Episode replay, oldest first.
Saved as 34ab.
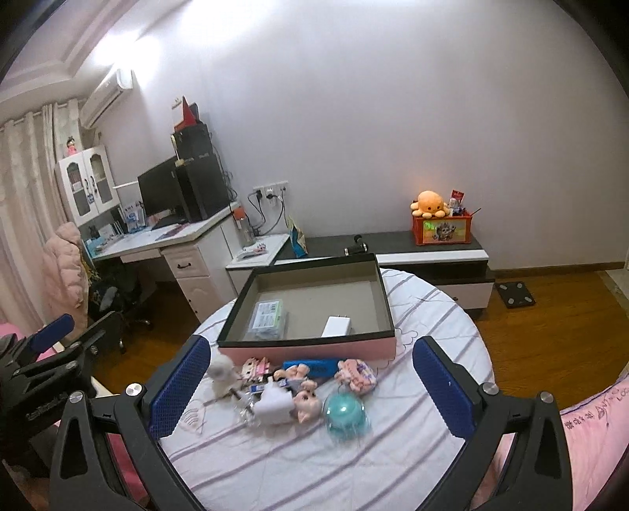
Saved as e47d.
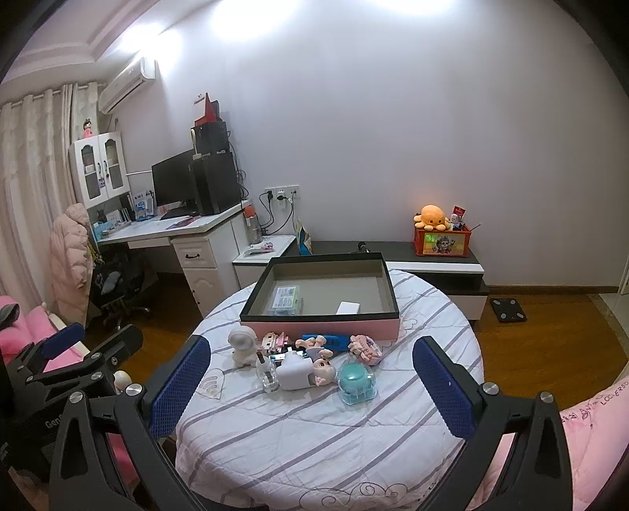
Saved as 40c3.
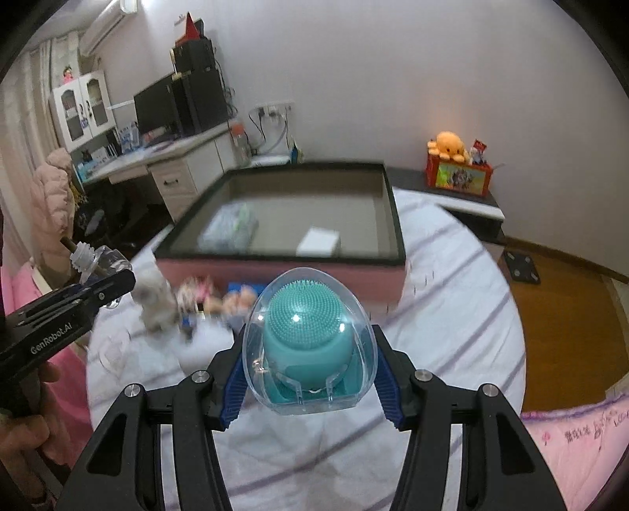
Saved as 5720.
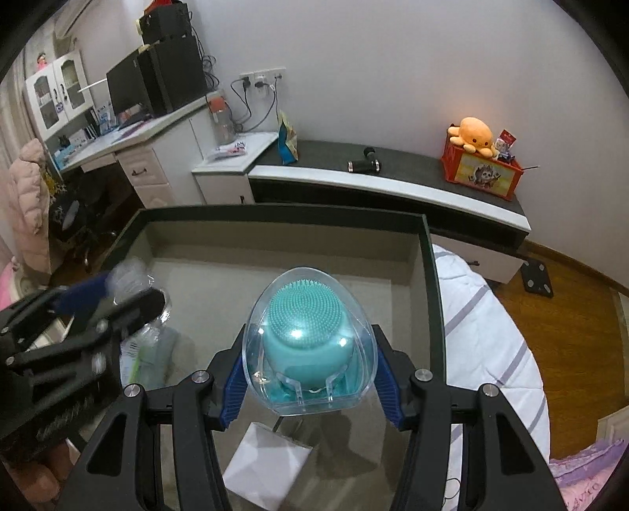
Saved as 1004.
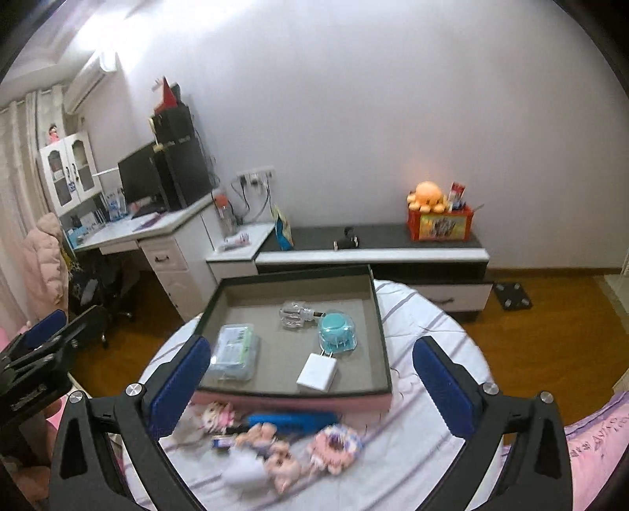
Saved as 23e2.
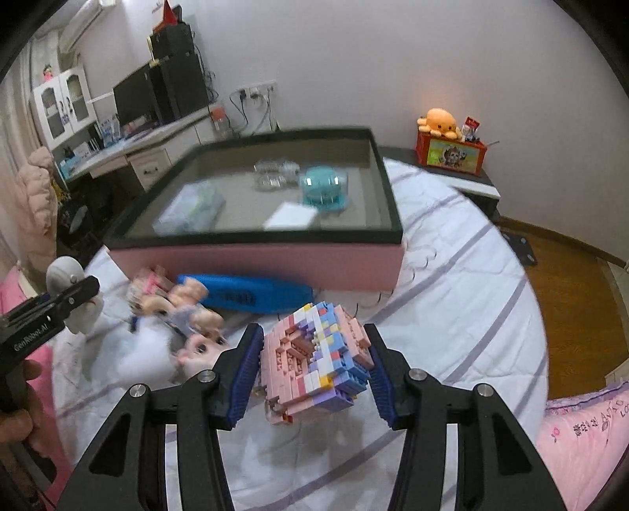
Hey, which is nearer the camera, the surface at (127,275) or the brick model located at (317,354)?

the brick model located at (317,354)

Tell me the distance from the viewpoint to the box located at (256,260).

0.171 m

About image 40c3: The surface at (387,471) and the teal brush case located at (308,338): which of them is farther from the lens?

the surface at (387,471)

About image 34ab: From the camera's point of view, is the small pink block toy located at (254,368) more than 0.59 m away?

no

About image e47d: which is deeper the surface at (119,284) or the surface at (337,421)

the surface at (119,284)

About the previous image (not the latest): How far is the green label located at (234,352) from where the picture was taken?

0.323 m

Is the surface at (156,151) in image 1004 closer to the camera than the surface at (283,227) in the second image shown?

yes

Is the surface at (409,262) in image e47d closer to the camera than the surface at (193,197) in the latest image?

no

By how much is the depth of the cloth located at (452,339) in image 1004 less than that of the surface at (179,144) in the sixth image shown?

0.621 m

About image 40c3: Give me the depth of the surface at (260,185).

0.409 m

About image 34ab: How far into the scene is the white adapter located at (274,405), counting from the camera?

0.261 m

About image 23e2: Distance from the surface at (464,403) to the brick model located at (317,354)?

0.059 m

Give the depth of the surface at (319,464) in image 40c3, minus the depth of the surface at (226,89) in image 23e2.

-0.910 m

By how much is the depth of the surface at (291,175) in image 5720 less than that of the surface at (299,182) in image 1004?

0.430 m

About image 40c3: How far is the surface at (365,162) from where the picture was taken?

0.358 m

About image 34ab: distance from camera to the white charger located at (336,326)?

0.386 m

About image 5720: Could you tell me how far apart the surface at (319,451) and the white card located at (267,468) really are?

0.038 m

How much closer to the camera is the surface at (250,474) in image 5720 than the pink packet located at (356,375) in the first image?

0.187 m

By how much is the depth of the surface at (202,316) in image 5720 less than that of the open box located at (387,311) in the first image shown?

0.171 m

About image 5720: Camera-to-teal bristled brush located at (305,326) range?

0.095 m

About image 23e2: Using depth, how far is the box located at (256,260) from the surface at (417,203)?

0.189 m

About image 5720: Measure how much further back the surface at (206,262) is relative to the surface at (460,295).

0.046 m

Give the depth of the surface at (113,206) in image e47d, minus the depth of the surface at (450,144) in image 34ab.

0.768 m

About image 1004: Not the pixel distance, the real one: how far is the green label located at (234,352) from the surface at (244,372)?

0.034 m

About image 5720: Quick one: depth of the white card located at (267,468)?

0.101 m

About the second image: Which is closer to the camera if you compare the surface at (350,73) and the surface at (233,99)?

the surface at (350,73)

